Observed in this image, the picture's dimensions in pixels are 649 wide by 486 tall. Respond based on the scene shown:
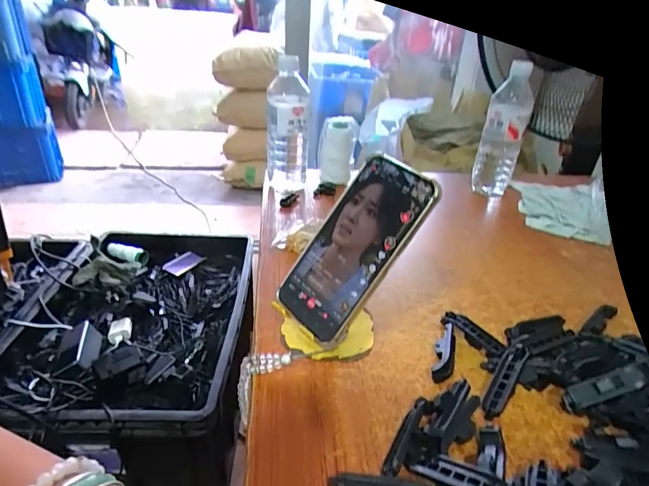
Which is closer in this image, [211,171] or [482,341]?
[482,341]

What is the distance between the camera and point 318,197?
708 mm

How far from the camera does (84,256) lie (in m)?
1.011

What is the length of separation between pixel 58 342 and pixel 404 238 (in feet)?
2.569

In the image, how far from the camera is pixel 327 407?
32.9 cm

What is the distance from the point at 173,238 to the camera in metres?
1.126

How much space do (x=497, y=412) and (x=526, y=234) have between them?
0.393m

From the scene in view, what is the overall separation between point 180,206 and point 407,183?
1.862 m

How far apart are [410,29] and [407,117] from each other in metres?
1.784

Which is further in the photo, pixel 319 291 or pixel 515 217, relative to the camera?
pixel 515 217

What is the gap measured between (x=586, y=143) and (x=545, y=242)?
458mm

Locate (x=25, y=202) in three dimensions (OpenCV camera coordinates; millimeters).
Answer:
(-1558, -211, 2116)

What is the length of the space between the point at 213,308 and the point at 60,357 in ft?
1.001

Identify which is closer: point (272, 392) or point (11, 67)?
point (272, 392)

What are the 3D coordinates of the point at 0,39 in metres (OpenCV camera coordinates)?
(-1.429, -0.898, 1.795)

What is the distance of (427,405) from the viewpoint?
0.324m

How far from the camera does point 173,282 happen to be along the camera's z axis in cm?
102.6

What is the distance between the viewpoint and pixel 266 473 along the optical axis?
28.9 centimetres

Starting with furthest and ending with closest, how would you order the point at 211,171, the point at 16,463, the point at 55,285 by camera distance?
the point at 211,171 > the point at 55,285 > the point at 16,463

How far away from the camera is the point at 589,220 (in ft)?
2.108

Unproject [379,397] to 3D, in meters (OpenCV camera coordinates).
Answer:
(0.047, 0.131, 0.345)

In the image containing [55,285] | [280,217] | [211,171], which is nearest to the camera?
[280,217]

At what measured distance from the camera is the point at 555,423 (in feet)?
1.098
